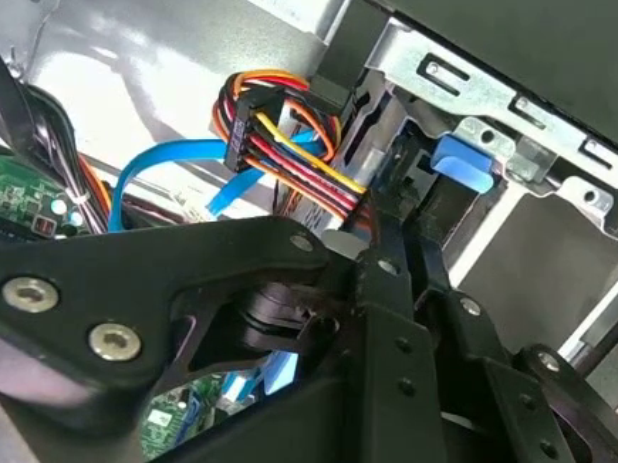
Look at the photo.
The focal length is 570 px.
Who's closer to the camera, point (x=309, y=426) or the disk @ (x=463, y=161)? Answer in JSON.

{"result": "point (x=309, y=426)"}

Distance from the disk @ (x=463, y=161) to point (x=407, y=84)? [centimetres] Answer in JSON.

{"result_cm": 2.8}

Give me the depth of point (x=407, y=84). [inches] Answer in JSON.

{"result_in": 5.1}

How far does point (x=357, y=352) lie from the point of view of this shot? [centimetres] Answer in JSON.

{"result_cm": 8.9}

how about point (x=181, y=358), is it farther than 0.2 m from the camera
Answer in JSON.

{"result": false}

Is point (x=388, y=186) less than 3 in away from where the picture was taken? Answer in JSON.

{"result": false}

